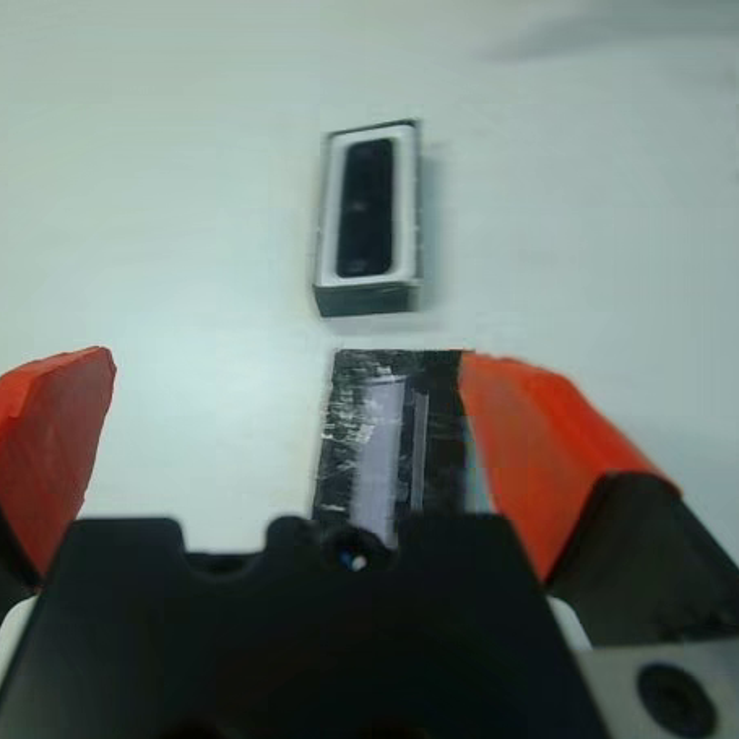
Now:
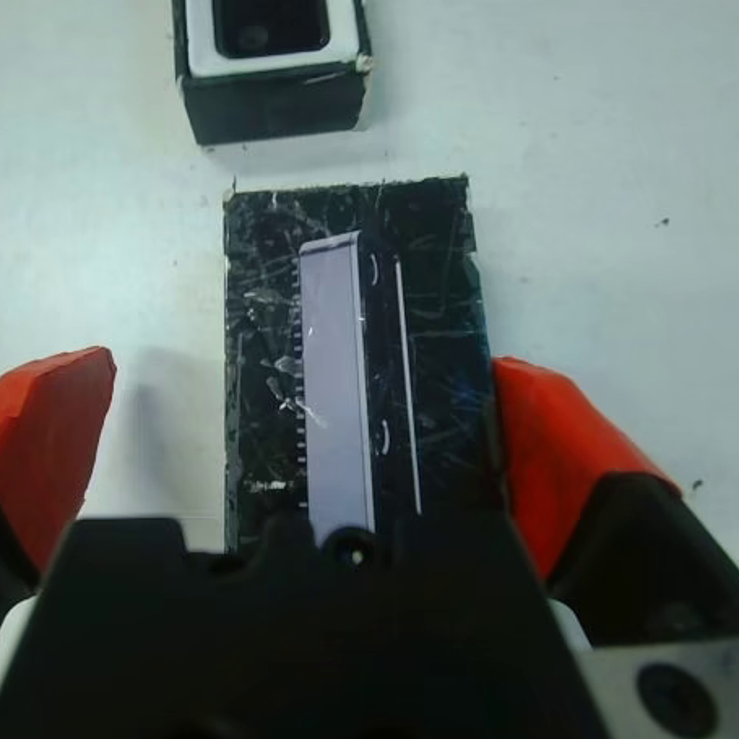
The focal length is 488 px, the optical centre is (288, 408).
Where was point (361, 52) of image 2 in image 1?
[415, 276]
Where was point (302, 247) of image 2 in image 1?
[373, 380]
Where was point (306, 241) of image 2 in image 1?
[376, 377]
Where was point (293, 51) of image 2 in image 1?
[376, 274]
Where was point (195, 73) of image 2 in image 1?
[321, 285]
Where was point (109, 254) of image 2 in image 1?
[260, 378]
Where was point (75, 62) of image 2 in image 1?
[257, 268]
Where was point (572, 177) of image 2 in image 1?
[559, 349]
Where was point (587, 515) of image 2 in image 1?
on the gripper
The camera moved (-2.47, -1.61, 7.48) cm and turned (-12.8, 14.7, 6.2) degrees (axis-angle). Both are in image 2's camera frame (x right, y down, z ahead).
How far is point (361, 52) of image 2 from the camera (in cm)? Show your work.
Match in image 1: (415, 276)
Lens distortion: small
With the camera's turn undone = (415, 276) rotated by (12.8, -14.7, -6.2) degrees = (270, 148)
Disparity in y = 148 - 52 = 96 px
Pixels from centre = 148 - 408 = -260 px
Depth = (focal length · move down - pixels from centre · move ahead) / disparity = (488 · (-1.61) - (-260) · 7.48) / 96 = (-785.68 - (-1944.8)) / 96 = 1159.12 / 96 = 12.1 cm
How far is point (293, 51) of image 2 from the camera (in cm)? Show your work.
Match in image 1: (376, 274)
Lens distortion: small
With the camera's turn undone = (376, 274) rotated by (12.8, -14.7, -6.2) degrees = (229, 146)
Disparity in y = 146 - 51 = 95 px
Pixels from centre = 146 - 408 = -262 px
Depth = (focal length · move down - pixels from centre · move ahead) / disparity = (488 · (-1.61) - (-262) · 7.48) / 95 = (-785.68 - (-1959.76)) / 95 = 1174.08 / 95 = 12.4 cm
